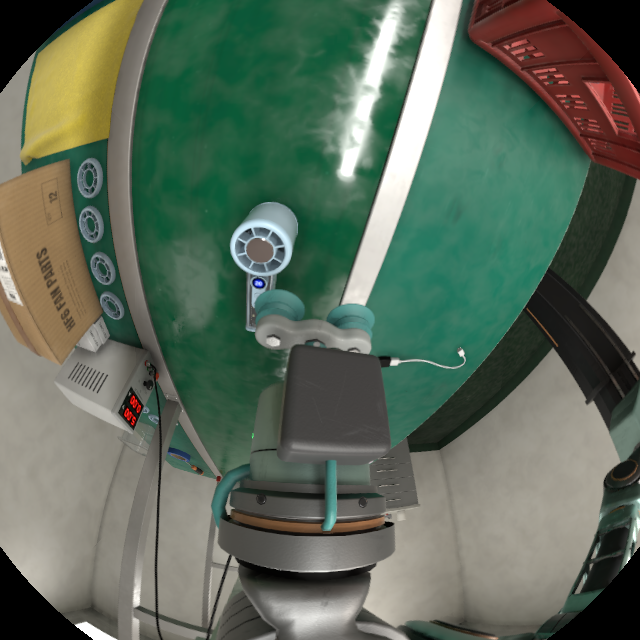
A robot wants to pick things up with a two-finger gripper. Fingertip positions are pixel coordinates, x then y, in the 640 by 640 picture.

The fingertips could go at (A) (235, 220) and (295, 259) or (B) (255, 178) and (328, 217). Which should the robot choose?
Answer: A

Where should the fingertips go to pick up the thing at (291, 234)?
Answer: [[233, 220], [299, 257]]

